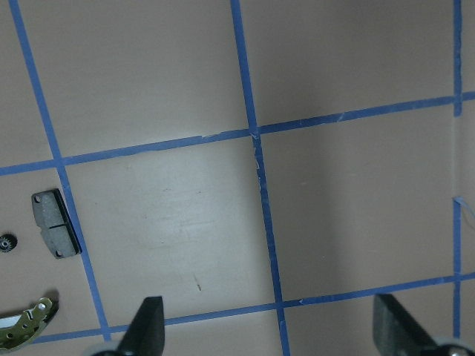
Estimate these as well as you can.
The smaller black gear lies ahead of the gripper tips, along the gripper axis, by 0.27 m.
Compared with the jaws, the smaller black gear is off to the left.
